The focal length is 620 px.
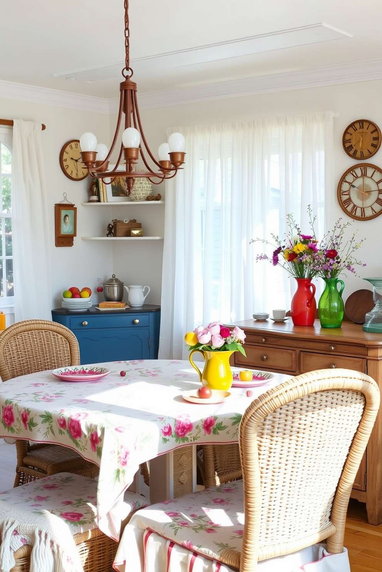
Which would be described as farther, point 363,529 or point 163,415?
point 363,529

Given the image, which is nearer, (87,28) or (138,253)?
(87,28)

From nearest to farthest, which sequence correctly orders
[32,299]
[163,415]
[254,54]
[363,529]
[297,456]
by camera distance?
[297,456] < [163,415] < [363,529] < [254,54] < [32,299]

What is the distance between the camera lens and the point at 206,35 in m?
3.61

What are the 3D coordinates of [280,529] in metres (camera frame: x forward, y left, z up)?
(1.85, -0.27, -0.72)

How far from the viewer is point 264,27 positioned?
3.48 metres

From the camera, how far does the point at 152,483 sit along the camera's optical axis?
2.54 metres

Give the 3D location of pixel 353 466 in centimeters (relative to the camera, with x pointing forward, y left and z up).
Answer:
(198, -51, -57)

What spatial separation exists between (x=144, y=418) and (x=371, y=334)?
1646mm

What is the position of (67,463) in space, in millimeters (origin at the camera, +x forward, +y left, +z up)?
(2873, 567, -817)

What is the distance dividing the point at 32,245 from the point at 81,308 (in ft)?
2.06

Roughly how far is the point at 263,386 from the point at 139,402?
22.4 inches

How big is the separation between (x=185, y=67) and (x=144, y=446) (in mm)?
3010

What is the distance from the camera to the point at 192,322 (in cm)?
486

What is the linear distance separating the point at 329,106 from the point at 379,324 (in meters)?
1.66

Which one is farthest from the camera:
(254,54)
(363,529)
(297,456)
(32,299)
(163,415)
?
(32,299)

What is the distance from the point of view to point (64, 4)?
123 inches

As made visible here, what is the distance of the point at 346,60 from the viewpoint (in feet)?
13.3

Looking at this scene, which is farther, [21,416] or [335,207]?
[335,207]

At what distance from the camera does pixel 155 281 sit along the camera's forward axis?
5328mm

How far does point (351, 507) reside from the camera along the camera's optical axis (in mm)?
3402

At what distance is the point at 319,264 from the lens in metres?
3.65

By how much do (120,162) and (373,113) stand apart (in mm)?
2249
